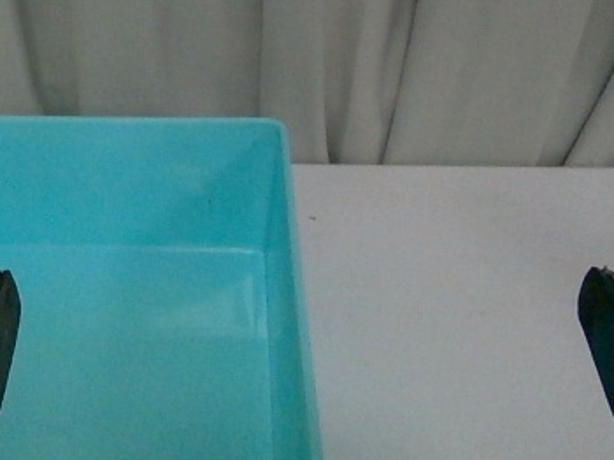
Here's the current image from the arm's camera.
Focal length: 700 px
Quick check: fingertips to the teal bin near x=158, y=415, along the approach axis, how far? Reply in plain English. Around 16.9 cm to go.
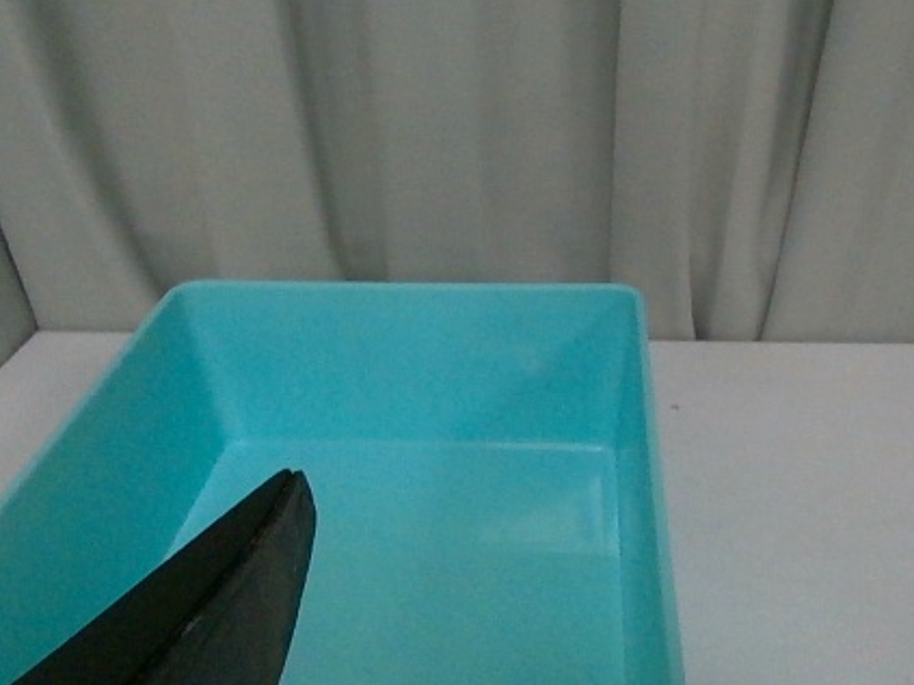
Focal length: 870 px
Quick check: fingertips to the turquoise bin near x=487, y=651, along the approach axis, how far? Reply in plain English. Around 16.8 cm to go.
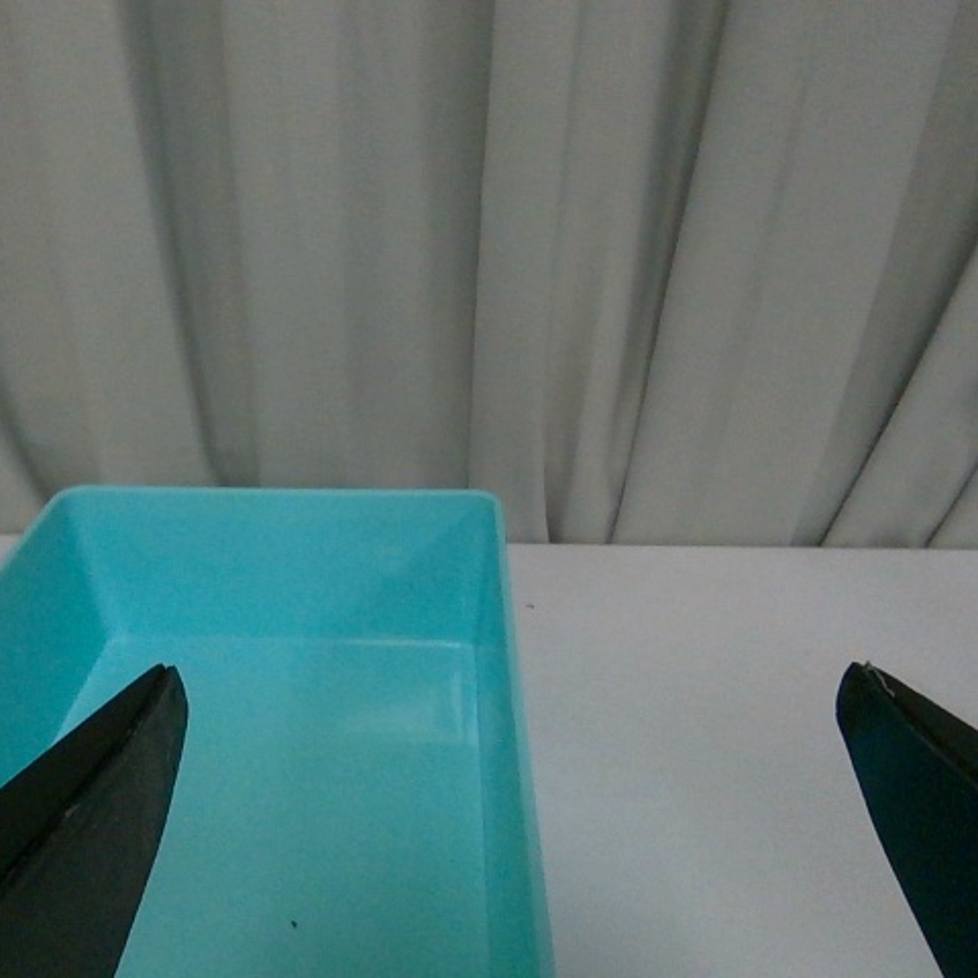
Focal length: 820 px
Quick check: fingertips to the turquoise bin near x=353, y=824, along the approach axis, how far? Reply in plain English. Around 17.6 cm to go.
